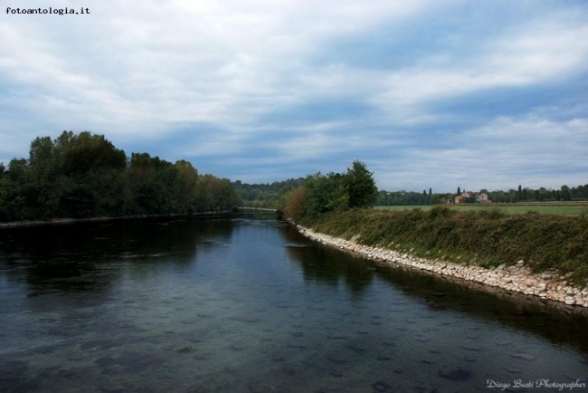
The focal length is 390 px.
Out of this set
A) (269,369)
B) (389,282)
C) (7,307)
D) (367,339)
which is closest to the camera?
(269,369)

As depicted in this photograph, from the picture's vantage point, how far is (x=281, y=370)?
10.9m

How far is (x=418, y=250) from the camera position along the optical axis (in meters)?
31.3

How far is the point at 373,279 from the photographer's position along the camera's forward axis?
24484 millimetres

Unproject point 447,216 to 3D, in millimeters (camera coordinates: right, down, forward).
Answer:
(12868, 1708, 32344)

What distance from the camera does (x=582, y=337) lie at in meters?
13.6

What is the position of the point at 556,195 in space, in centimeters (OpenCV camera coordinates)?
(4289, -22, 6291)

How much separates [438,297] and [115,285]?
56.5 ft

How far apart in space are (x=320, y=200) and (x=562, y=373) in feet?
184

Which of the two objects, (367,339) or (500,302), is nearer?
(367,339)

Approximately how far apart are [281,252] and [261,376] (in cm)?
2802

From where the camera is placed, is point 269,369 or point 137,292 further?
point 137,292

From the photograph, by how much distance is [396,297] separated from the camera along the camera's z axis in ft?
64.6

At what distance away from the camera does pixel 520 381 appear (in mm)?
10500

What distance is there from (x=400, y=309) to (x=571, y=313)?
7.00 meters

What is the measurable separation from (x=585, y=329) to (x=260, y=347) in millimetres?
12191

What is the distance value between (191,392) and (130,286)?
523 inches

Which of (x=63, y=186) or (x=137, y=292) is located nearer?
(x=137, y=292)

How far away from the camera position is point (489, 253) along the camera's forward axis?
79.8ft

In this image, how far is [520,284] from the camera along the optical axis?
2061 cm

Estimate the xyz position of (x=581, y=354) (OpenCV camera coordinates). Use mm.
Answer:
(9083, 4992, 12188)

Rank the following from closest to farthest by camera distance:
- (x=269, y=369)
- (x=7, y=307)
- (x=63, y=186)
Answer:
(x=269, y=369) → (x=7, y=307) → (x=63, y=186)

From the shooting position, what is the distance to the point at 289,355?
39.4 ft
